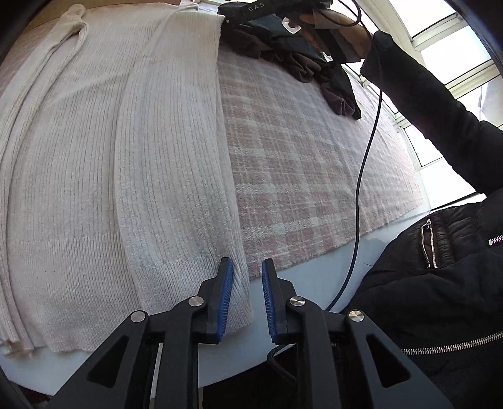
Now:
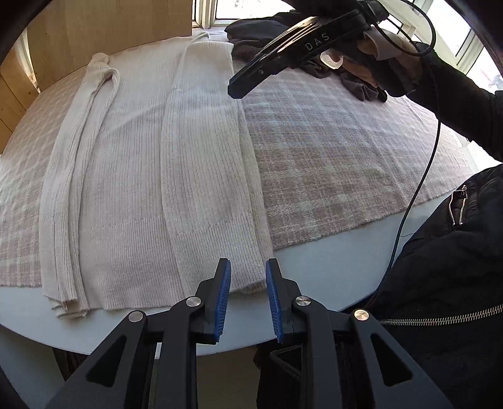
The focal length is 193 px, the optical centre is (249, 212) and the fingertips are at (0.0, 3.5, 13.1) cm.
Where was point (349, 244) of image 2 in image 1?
[317, 272]
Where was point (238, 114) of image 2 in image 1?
[216, 104]
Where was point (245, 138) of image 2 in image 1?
[221, 138]
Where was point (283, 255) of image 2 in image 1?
[256, 285]
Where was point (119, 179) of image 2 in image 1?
[56, 172]
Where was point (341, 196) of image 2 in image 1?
[313, 219]
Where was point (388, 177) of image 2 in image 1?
[354, 200]
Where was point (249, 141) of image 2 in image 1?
[225, 142]
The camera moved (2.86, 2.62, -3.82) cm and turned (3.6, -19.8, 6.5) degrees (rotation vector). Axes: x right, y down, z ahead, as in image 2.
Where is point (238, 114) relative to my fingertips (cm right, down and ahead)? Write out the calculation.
In image 1: (216, 104)
Lens distortion: too large to triangulate
Estimated depth: about 22.3 cm
Right of the camera: about -1.4 cm
Down from the camera: about -12.6 cm
From the fingertips = (right, down, depth) - fingertips = (-1.4, -12.6, 22.3) - (0.0, 3.5, 13.1) = (-1.4, -16.1, 9.2) cm
Between the fingers? no
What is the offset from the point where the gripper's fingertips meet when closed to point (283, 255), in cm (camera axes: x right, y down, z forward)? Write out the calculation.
In image 1: (256, 285)
Lens distortion: small
Corrected for the turn = (256, 285) rotated by (-3.6, 19.8, -6.5) degrees = (338, 301)
Disparity in x = 338 - 283 = 55 px
Pixels from centre = 338 - 249 = 89 px
Depth = (focal length * move right - pixels from centre * move ahead) / disparity = (193 * 2.86 - 89 * (-3.82)) / 55 = (551.98 - (-339.98)) / 55 = 891.96 / 55 = 16.2 cm
Right of the camera: about 3.0 cm
Down from the camera: about 3.7 cm
From the fingertips = (right, down, depth) - fingertips = (3.0, 3.7, 16.2) - (0.0, 3.5, 13.1) = (3.0, 0.2, 3.1) cm
Between the fingers? no
